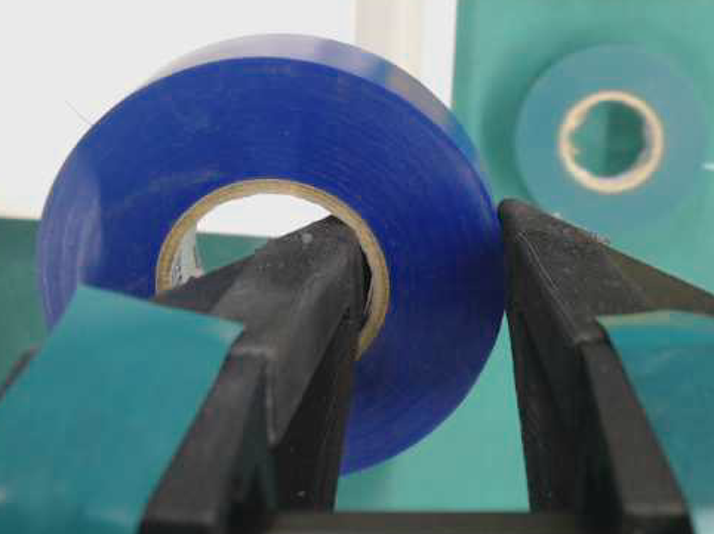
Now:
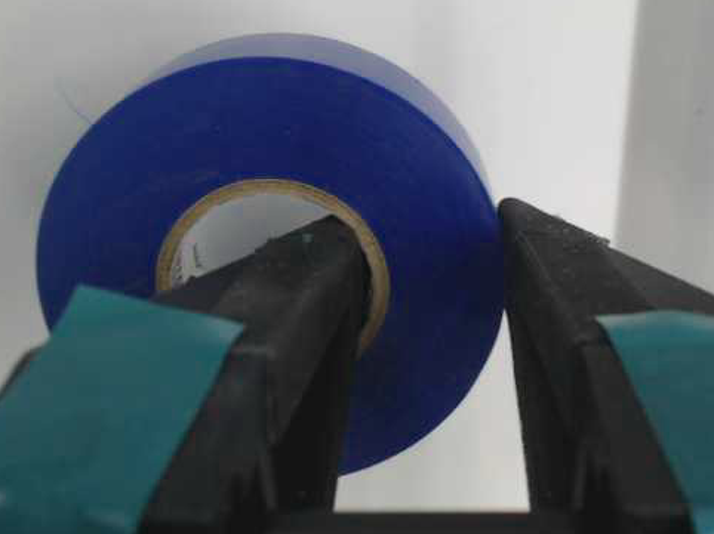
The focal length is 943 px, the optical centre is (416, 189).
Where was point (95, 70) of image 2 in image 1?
out of view
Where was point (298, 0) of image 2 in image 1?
out of view
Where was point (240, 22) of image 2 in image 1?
out of view
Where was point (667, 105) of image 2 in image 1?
out of view
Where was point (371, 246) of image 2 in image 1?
moved
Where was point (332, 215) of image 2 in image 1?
moved
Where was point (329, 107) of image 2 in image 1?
moved
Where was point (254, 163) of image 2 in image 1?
moved
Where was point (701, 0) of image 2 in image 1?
out of view
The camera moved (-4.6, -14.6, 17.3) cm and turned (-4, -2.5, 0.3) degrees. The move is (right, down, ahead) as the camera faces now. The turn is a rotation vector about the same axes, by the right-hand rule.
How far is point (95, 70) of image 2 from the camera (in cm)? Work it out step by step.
Match in image 1: out of view, so can't triangulate
Estimated depth: about 18.6 cm
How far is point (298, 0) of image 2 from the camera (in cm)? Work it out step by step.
Match in image 1: out of view, so can't triangulate
Estimated depth: about 18.0 cm
